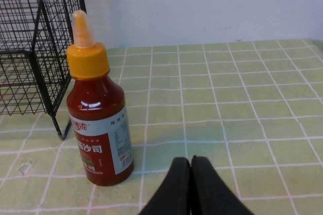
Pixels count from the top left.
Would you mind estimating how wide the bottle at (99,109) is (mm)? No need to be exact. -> Just about 51 mm.
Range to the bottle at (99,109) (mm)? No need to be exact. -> Approximately 257 mm.
